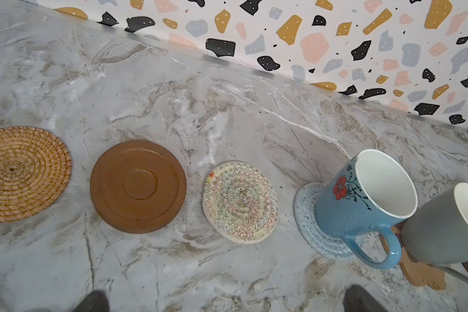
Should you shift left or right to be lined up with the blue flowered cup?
Right
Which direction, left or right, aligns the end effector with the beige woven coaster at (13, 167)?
Left
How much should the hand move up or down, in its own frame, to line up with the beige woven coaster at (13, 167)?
Down by 3.0 inches
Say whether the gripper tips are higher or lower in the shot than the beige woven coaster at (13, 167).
Lower
